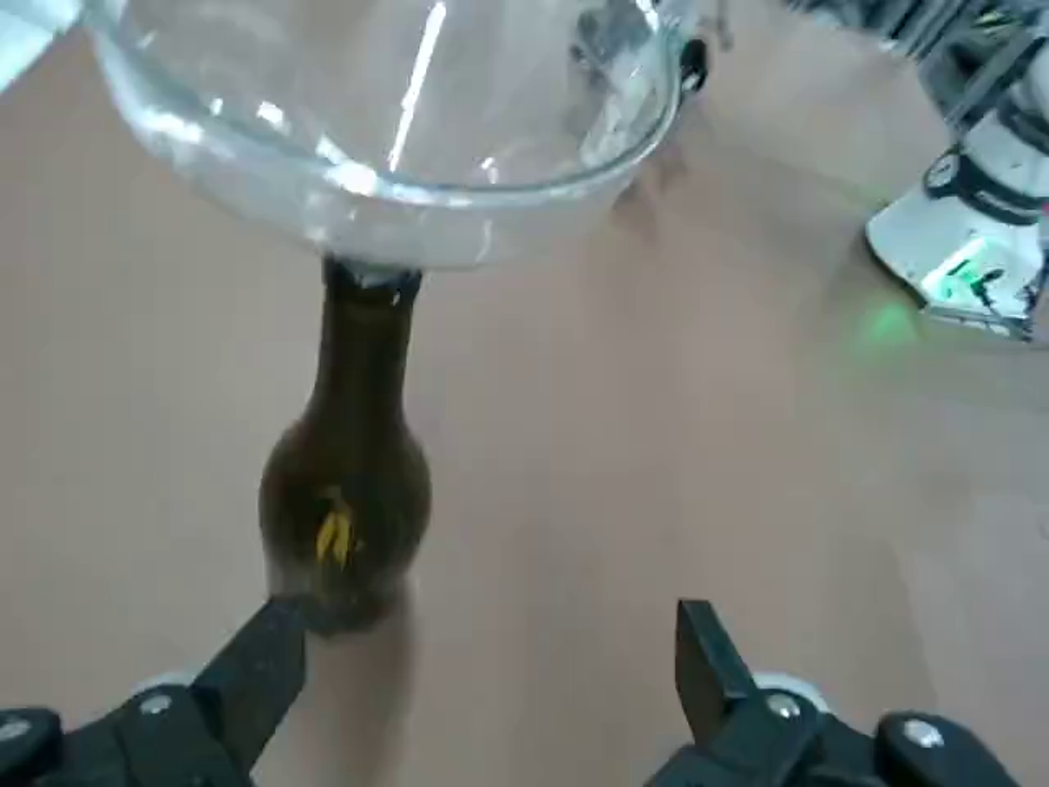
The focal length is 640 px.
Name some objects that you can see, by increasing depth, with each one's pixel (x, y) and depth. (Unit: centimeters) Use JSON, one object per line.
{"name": "clear glass bowl", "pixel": [413, 133], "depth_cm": 16.3}
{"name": "dark brown glass bottle", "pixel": [345, 495], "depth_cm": 25.9}

